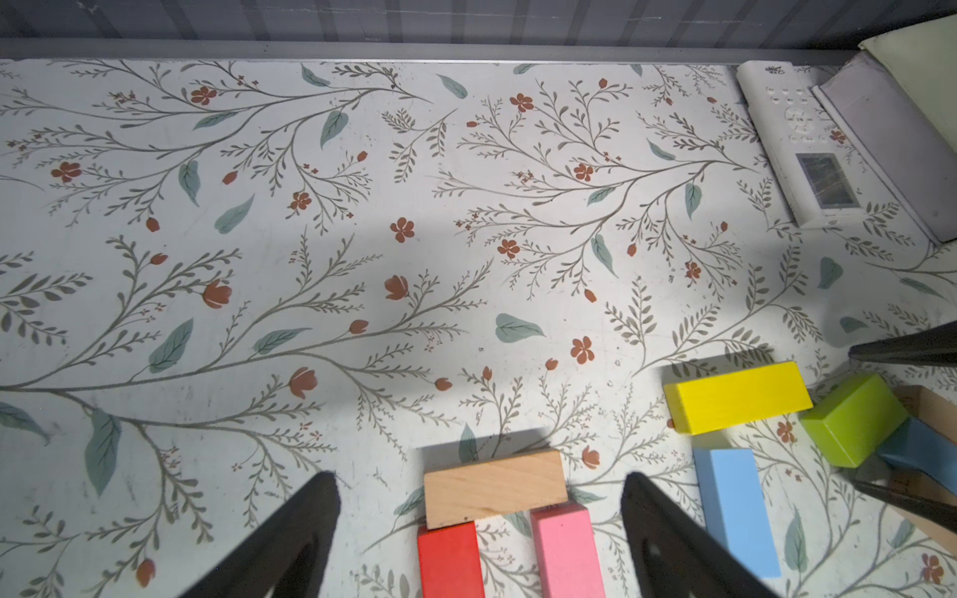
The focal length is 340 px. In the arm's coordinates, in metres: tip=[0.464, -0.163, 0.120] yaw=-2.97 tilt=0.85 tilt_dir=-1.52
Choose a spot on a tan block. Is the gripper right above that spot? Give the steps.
Tan block: pixel (494, 487)
Spot straight below the gripper: (455, 463)
Gap right in the image ≈ 0.020 m
Gap up in the image ≈ -0.011 m
Image right, in the arm's axes = (cos(yaw), sin(yaw)) = (cos(-2.97), sin(-2.97)) = (-0.985, -0.171)
Image up, in the arm's axes = (-sin(yaw), cos(yaw)) = (0.171, -0.985)
Move = gap right × image right + gap up × image up = 0.020 × (-0.985, -0.171) + (-0.011) × (0.171, -0.985) = (-0.022, 0.007) m
New position = tip + move = (0.464, -0.163) + (-0.022, 0.007) = (0.442, -0.156) m
Length of the move = √((-0.022)² + 0.007²) = 0.023 m
Lined up (within 0.02 m)? 0.023 ≥ 0.02, so no
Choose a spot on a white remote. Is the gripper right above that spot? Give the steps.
White remote: pixel (797, 150)
Spot straight below the gripper: (455, 463)
Gap right in the image ≈ 0.276 m
Gap up in the image ≈ 0.217 m
Image right, in the arm's axes = (cos(yaw), sin(yaw)) = (cos(-2.97), sin(-2.97)) = (-0.985, -0.171)
Image up, in the arm's axes = (-sin(yaw), cos(yaw)) = (0.171, -0.985)
Move = gap right × image right + gap up × image up = 0.276 × (-0.985, -0.171) + 0.217 × (0.171, -0.985) = (-0.235, -0.261) m
New position = tip + move = (0.464, -0.163) + (-0.235, -0.261) = (0.229, -0.424) m
Length of the move = √((-0.235)² + (-0.261)²) = 0.351 m
Lined up (within 0.02 m)? 0.351 ≥ 0.02, so no
